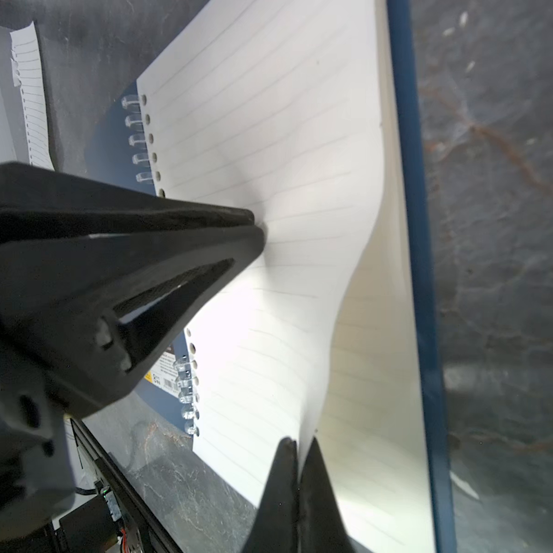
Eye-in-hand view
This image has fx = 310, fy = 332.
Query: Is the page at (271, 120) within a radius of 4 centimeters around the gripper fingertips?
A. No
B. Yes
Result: A.
